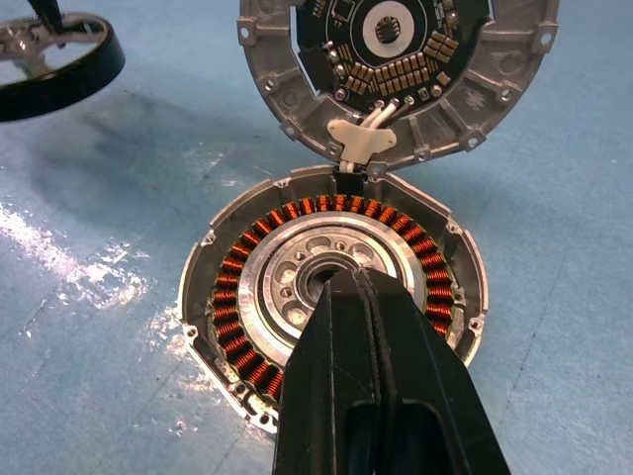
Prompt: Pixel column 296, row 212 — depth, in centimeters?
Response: 15 centimeters.

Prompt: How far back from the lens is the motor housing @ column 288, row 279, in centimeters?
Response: 13 centimeters.

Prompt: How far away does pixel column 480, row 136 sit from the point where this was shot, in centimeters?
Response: 13 centimeters.

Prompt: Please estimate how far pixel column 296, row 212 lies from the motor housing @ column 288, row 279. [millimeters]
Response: 28 millimeters.

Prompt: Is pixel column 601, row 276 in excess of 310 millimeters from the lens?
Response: No.

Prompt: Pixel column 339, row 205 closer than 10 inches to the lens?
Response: Yes.

